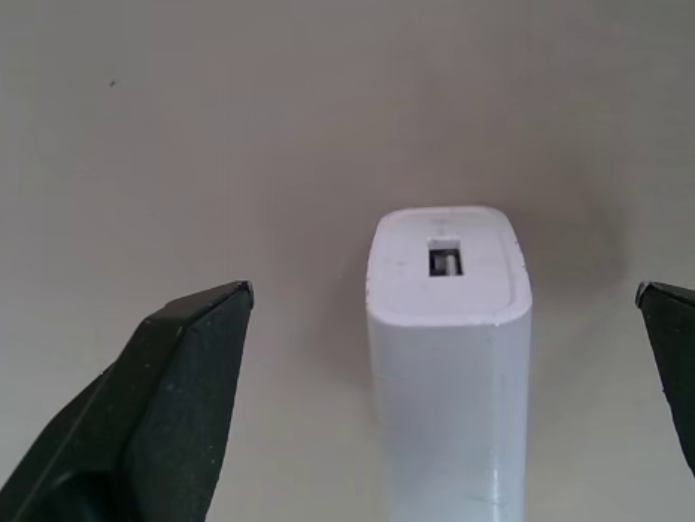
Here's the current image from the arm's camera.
Can you tell how far the white charger near (448, 375) is from the camera, in cm? Tell me briefly.

I'd estimate 8.9cm.

Find the depth of the point at (351, 73). Answer in cm. Tell me briefly.

10.0cm.

Give me the range from the camera to the point at (385, 302). Answer in cm. Tell me briefly.

Maybe 8.9cm.

